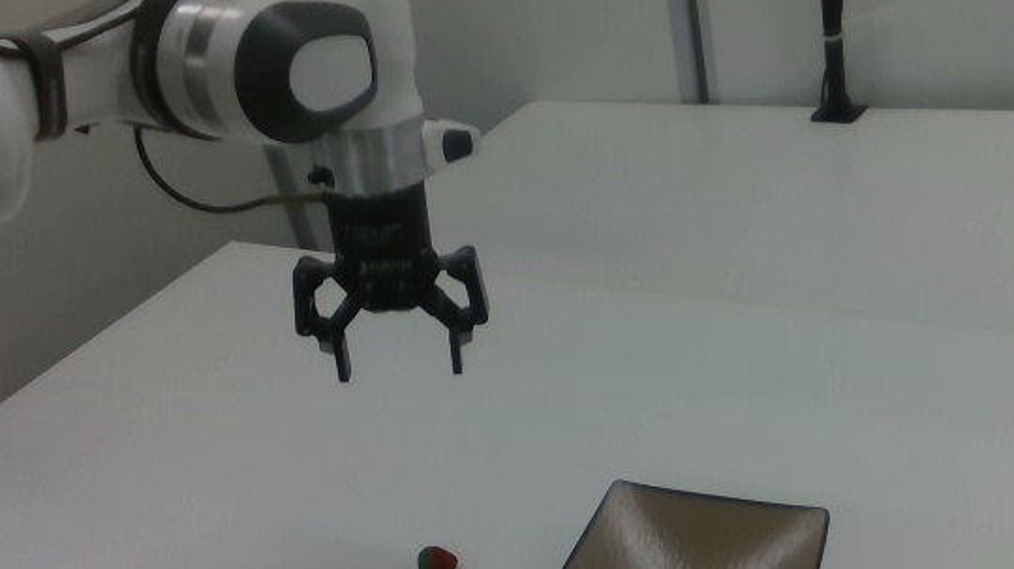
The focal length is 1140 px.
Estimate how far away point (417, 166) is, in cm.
84.5
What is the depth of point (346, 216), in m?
0.85
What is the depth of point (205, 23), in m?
0.72
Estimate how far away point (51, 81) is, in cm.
70.4
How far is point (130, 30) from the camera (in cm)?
74.8
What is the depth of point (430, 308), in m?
0.90
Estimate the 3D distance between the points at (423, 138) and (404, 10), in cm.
9.2
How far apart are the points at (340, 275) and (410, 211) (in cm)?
8.3
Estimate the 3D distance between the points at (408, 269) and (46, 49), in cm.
29.5
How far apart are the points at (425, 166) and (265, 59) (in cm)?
17.4
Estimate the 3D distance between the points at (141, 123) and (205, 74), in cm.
9.2
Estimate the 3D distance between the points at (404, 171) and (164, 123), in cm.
16.6
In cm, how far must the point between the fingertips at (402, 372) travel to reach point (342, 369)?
4.9
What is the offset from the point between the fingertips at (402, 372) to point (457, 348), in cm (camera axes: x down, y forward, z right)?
-2.0, -2.0, 4.8
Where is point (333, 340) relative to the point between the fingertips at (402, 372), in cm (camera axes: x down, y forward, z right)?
-2.6, -2.9, -5.1
